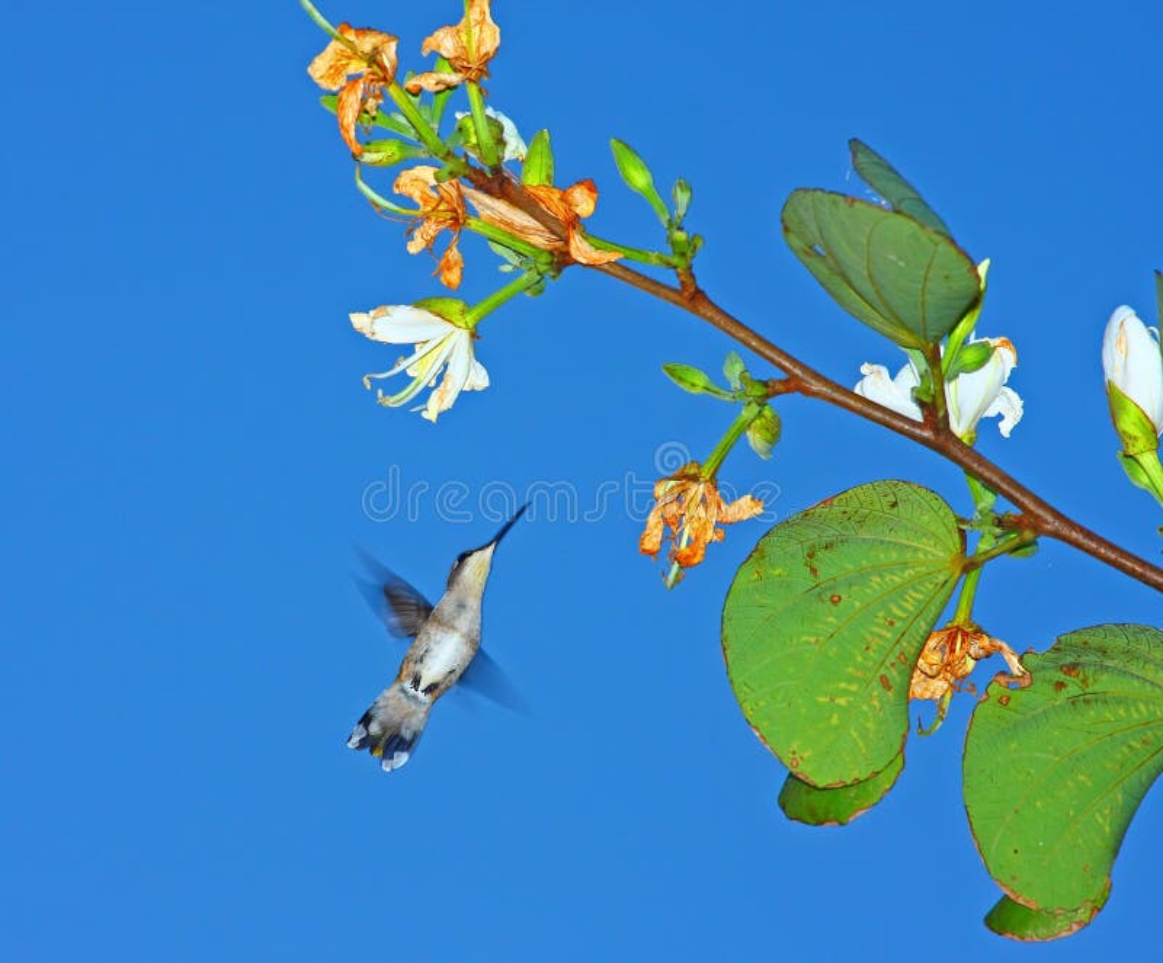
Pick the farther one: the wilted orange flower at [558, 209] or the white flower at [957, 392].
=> The white flower
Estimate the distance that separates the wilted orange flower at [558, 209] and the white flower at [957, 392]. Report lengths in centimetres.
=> Approximately 18.1 cm
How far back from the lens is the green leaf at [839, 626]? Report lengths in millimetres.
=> Approximately 657 mm
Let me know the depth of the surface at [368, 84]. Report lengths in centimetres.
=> Approximately 63.0 cm
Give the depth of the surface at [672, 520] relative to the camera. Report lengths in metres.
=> Approximately 0.690 m
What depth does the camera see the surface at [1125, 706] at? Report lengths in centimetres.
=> Approximately 66.5 cm
